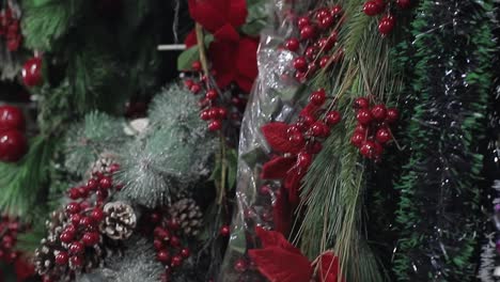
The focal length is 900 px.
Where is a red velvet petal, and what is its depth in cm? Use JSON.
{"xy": [282, 213], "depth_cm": 102.3}
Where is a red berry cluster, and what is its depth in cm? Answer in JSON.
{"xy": [315, 42], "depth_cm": 103.8}
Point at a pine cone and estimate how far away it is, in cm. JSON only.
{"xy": [119, 220], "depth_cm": 107.1}
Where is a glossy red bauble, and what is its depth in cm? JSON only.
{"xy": [32, 72], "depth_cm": 125.1}
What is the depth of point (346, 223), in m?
0.945
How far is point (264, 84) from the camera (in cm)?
107.2
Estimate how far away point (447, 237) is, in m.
0.881
